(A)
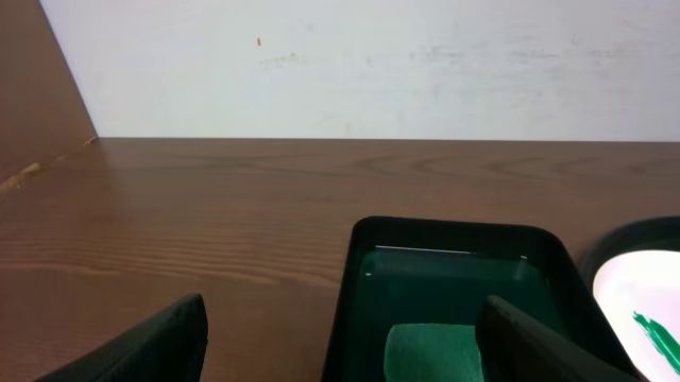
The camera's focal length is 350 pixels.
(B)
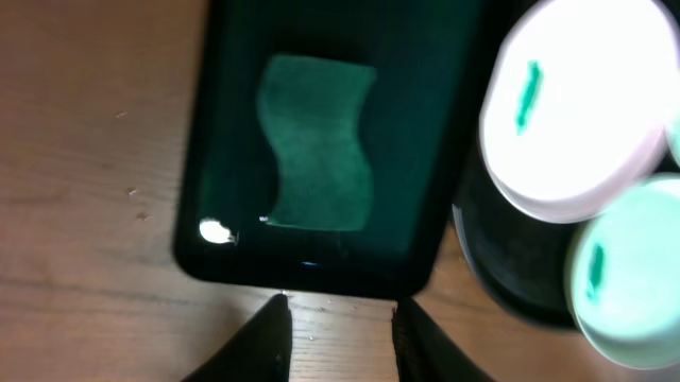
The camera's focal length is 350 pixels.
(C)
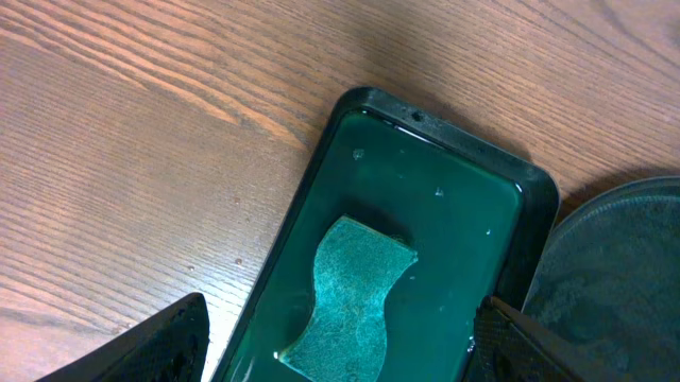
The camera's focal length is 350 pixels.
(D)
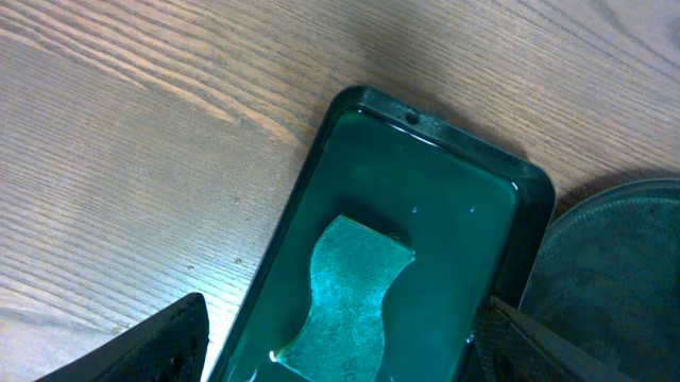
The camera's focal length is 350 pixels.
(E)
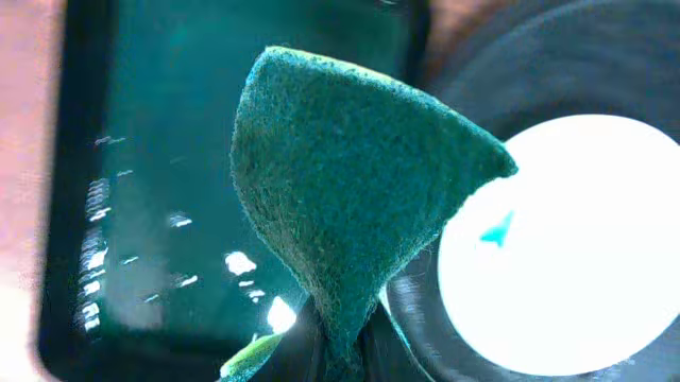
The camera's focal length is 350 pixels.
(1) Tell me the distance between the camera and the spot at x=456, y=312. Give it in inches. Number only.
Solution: 10
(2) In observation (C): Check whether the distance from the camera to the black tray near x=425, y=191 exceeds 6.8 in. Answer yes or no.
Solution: yes
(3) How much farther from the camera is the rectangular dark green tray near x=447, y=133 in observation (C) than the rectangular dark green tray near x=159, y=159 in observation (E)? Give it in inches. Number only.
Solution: 2
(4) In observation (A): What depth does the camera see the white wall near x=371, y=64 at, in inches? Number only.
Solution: 22
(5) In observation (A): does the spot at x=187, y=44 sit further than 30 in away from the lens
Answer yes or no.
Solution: no
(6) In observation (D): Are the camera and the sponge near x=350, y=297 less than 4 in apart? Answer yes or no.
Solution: no
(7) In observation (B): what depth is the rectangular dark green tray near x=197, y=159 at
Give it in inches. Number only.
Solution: 9
